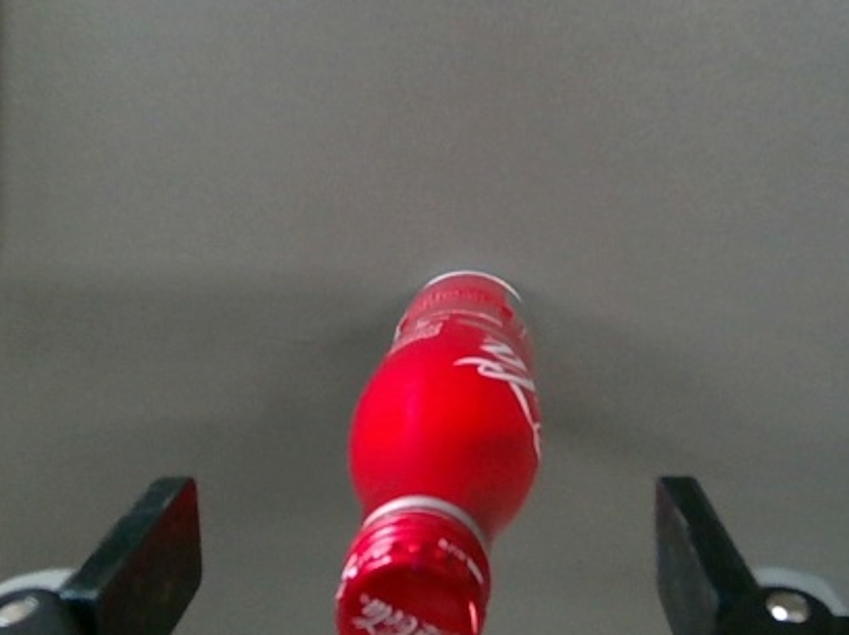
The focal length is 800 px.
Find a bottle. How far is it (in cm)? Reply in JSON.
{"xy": [447, 424], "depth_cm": 17.5}
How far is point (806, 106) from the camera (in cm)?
30.3
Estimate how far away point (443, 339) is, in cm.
21.0
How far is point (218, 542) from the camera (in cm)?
32.7
